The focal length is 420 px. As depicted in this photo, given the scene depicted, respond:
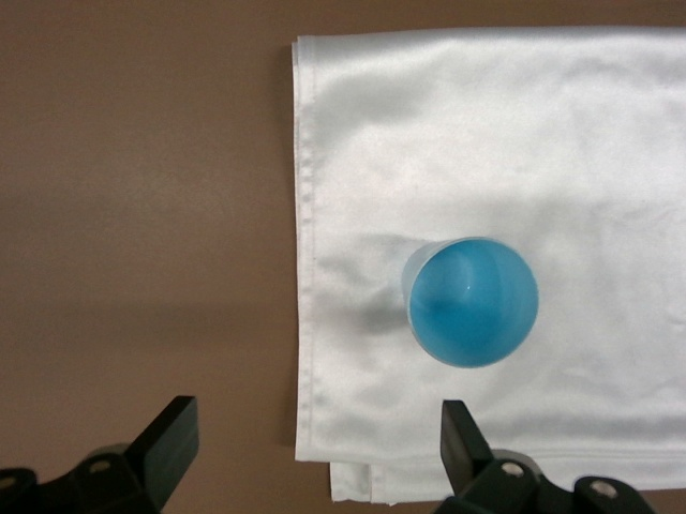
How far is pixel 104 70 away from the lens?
29.5 centimetres

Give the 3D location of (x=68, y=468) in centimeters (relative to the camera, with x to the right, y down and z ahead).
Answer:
(-22.3, 16.6, 33.0)

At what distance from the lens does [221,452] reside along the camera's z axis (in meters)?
0.333

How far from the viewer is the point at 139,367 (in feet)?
1.057

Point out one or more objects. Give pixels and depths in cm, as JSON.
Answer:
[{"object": "cup", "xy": [473, 303], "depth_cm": 31.0}]

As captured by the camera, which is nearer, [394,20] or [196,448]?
[196,448]

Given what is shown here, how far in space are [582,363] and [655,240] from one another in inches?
4.38

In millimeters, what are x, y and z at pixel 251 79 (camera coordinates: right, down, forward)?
(-69, -132, 299)

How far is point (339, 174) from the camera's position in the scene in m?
0.302

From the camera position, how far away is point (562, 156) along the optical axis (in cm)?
30.9

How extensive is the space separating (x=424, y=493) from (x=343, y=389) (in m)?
0.111

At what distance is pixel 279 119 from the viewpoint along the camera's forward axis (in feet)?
0.995

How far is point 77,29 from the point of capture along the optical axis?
291 mm

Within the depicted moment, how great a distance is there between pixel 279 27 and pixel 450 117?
0.456ft

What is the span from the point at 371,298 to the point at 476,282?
0.079 metres

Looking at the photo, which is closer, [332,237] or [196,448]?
[196,448]

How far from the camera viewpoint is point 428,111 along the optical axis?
297 mm

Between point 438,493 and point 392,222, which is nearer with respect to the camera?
point 392,222
